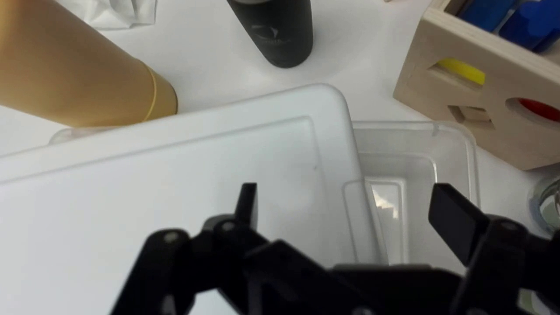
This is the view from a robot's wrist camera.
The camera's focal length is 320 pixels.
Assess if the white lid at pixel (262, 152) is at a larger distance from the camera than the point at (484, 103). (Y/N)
N
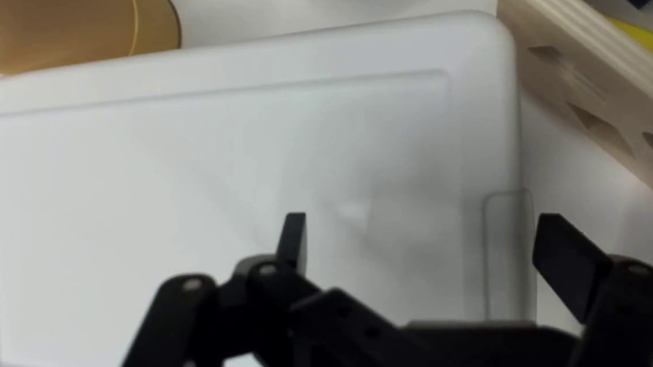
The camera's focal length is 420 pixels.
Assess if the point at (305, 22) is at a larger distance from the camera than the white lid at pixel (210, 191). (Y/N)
Y
